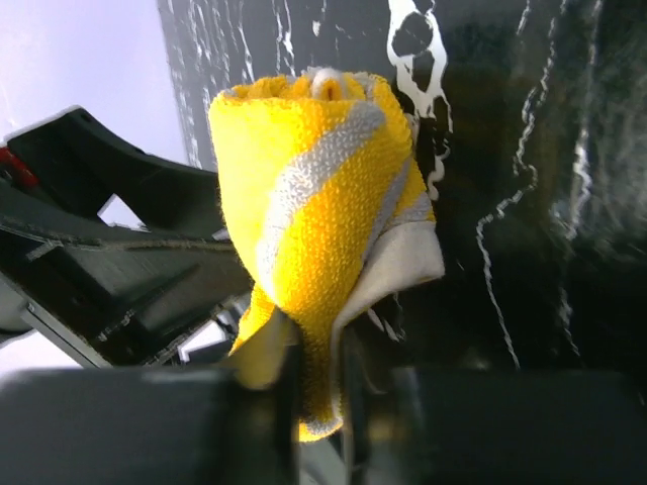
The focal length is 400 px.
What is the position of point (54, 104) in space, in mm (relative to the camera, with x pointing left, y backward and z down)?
(376, -538, -196)

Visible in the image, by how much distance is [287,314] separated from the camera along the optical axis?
0.110 m

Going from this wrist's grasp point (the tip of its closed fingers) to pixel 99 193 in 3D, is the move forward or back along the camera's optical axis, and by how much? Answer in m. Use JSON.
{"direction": "forward", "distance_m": 0.068}

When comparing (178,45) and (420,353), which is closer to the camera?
(420,353)

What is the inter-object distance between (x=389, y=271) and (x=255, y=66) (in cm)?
18.2

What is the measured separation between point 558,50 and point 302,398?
0.307ft

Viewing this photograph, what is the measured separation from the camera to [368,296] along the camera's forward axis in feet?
0.339

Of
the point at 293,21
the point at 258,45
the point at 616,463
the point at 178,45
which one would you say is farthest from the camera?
the point at 178,45

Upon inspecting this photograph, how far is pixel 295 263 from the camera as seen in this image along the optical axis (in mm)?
100

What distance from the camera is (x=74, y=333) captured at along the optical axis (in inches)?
5.83

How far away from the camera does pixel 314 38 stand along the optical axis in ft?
0.529

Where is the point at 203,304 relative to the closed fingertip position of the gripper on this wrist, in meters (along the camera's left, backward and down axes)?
(0.052, -0.023, 0.006)

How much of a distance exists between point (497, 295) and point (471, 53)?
0.200 feet

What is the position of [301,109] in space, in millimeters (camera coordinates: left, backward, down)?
(6, -91, -31)

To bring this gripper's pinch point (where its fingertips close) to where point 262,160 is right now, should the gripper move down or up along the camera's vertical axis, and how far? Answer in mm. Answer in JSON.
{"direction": "up", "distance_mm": 41}

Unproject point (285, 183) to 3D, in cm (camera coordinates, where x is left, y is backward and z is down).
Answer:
(1.0, -9.6, -1.5)

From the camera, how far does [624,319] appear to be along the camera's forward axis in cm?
7.6

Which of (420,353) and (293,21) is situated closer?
(420,353)

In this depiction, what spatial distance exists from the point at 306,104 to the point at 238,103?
0.019m

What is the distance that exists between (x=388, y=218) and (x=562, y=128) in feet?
0.144

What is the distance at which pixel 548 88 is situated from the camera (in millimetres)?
80

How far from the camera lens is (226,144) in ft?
0.337

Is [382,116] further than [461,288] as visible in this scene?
No

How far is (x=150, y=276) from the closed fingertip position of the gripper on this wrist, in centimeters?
7.2

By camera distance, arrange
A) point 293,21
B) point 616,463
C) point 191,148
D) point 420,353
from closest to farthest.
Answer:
point 616,463 → point 420,353 → point 293,21 → point 191,148

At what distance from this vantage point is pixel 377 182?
9.8 centimetres
